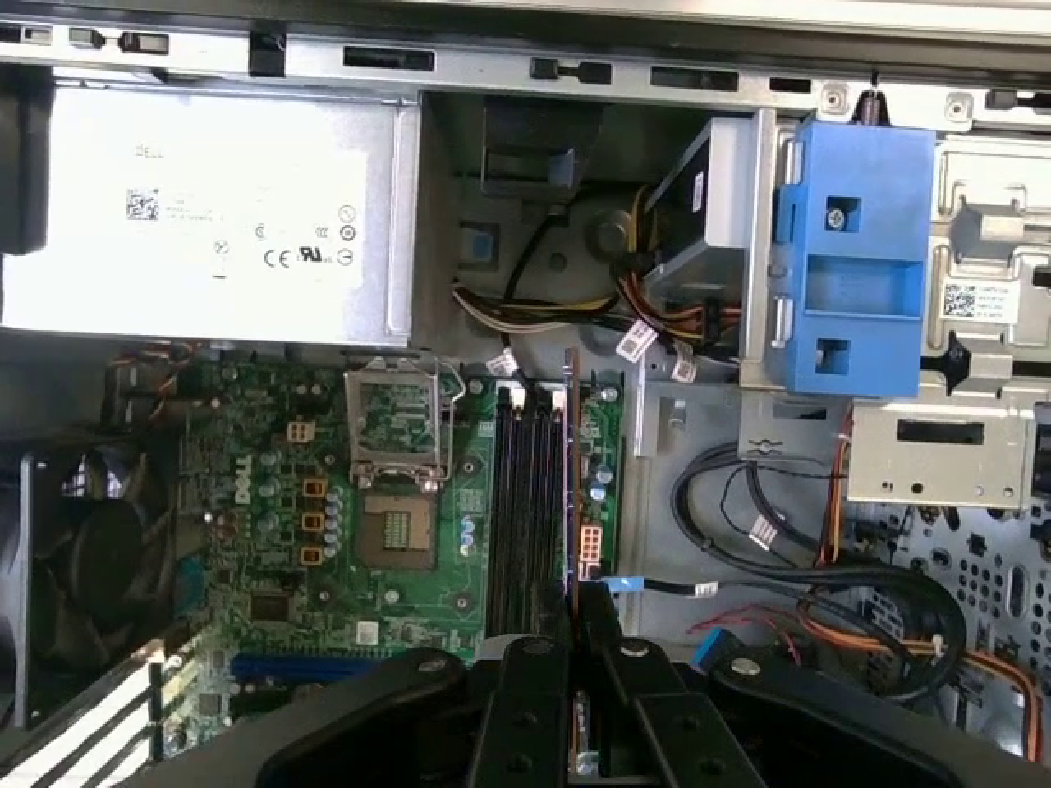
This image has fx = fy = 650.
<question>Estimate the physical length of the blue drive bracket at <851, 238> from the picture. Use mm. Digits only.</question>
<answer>81</answer>
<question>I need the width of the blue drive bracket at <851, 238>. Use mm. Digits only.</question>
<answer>45</answer>
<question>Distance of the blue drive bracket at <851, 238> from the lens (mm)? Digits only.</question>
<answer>195</answer>
